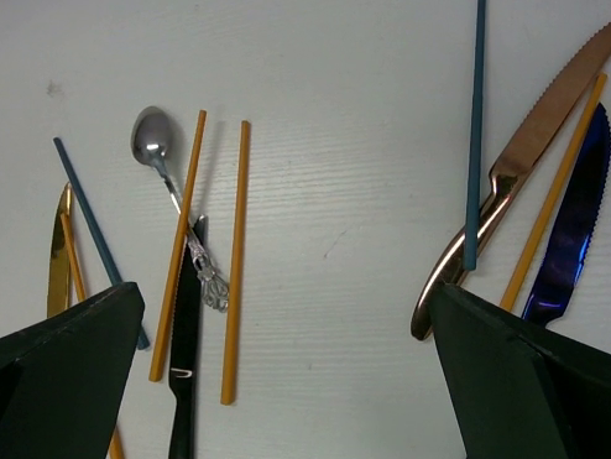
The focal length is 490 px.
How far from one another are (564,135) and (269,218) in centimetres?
17.8

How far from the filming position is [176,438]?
315 mm

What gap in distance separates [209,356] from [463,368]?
0.23 m

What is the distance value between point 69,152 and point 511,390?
1.217ft

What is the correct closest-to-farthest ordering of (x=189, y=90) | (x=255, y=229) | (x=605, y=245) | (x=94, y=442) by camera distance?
(x=94, y=442) → (x=605, y=245) → (x=255, y=229) → (x=189, y=90)

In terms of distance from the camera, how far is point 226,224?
0.33 m

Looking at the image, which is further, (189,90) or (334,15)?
(189,90)

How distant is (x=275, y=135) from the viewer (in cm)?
32.4

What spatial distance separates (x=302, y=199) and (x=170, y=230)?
0.10m

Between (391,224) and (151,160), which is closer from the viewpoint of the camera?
(391,224)

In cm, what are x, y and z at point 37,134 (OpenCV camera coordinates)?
(-22.1, -7.8, 38.8)

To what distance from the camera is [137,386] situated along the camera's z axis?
0.33 m

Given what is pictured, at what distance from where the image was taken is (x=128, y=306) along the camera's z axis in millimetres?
136

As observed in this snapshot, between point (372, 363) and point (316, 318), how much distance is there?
0.140 ft

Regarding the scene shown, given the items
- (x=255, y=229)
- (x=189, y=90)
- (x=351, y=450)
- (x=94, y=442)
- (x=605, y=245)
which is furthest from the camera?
(x=189, y=90)

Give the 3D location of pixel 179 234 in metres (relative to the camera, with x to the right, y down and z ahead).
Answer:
(-0.084, 0.003, 0.324)

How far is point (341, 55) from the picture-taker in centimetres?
31.7

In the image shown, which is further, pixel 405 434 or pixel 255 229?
pixel 255 229

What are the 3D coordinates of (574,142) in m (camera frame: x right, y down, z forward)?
(0.145, -0.047, 0.268)

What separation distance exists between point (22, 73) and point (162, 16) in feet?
0.46

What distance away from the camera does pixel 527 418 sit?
0.09m

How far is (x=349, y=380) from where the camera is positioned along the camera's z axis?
0.29 metres

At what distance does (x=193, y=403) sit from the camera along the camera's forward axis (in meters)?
0.32
